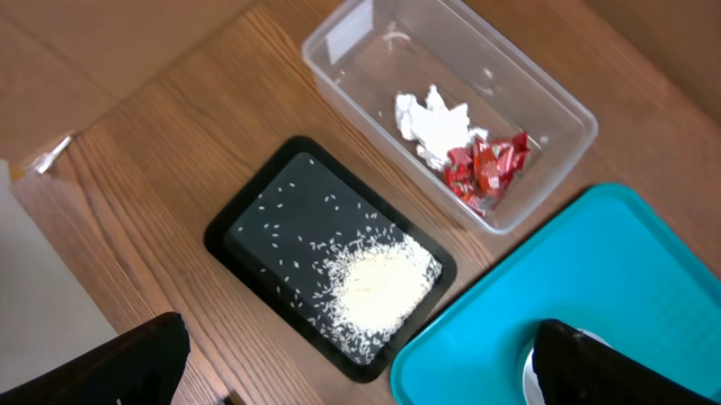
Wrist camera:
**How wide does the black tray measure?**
I'd say 0.196 m.

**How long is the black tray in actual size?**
Somewhere around 0.291 m.

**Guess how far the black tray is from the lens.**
I'd say 0.487 m.

